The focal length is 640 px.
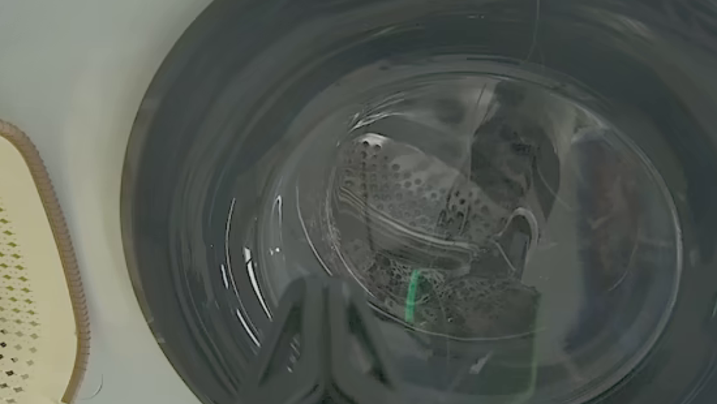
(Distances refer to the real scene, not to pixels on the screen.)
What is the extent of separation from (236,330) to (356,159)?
163 mm

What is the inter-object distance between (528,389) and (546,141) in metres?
0.209

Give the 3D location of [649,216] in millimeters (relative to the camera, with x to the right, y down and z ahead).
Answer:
(196, 10, 444)

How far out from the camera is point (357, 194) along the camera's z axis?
0.517m

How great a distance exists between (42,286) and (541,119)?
43.6 centimetres

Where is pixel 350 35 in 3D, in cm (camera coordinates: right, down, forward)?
(-0.5, -9.9, 38.2)

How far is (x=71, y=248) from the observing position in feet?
1.754

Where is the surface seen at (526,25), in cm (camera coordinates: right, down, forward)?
(9.4, -10.0, 36.8)

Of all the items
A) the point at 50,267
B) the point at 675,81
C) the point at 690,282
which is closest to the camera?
the point at 675,81

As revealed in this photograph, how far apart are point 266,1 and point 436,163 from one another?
7.28 inches

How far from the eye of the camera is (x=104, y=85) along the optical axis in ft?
1.471

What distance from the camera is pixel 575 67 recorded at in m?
0.388

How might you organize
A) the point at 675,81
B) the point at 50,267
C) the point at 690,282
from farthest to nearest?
1. the point at 50,267
2. the point at 690,282
3. the point at 675,81

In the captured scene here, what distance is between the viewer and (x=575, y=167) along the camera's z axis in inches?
17.78

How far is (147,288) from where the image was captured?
0.490m

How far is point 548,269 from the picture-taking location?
50.5 centimetres

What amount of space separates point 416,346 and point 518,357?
8.6 centimetres

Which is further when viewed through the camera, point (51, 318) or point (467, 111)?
point (51, 318)

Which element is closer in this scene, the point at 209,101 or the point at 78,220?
the point at 209,101

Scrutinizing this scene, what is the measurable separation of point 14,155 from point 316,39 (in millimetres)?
258

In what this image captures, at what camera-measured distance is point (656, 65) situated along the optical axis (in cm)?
36.3

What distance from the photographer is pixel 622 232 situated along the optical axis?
18.19 inches

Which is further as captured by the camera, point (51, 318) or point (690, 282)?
point (51, 318)
